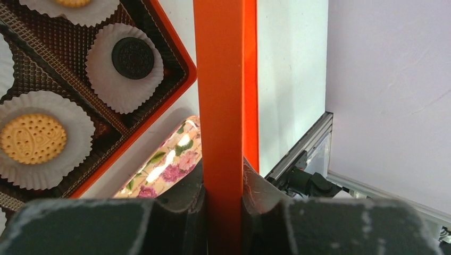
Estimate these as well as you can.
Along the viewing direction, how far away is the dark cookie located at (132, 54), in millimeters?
254 millimeters

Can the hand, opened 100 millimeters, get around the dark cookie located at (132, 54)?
yes

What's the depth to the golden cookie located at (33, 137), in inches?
8.3 inches

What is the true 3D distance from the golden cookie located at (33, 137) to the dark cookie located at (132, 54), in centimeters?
12.5 centimeters

